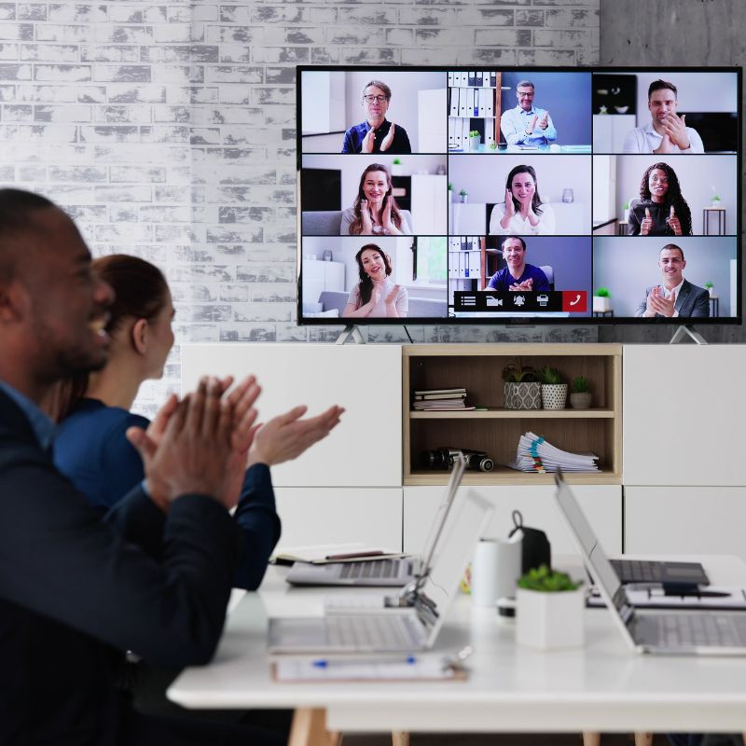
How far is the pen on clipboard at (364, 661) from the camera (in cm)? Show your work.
Endpoints: (311, 663), (417, 660)
Actual size: about 14.2 cm
Size in the image = sqrt((417 - 311)^2 + (663 - 660)^2) = 106 px
Focal length: about 1110 px
Depth = focal length * actual size / size in the image = 1110 * 14.2 / 106 = 148.7 cm
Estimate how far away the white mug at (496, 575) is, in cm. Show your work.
Endpoints: (494, 537), (493, 610)
Actual size: about 12.4 cm
Size in the image = sqrt((494 - 493)^2 + (610 - 537)^2) = 73 px
Depth = focal length * actual size / size in the image = 1110 * 12.4 / 73 = 188.5 cm
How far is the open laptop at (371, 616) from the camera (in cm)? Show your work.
Endpoints: (270, 653), (494, 507)
Actual size: about 40.2 cm
Size in the image = sqrt((494 - 270)^2 + (653 - 507)^2) = 267 px
Depth = focal length * actual size / size in the image = 1110 * 40.2 / 267 = 167.1 cm
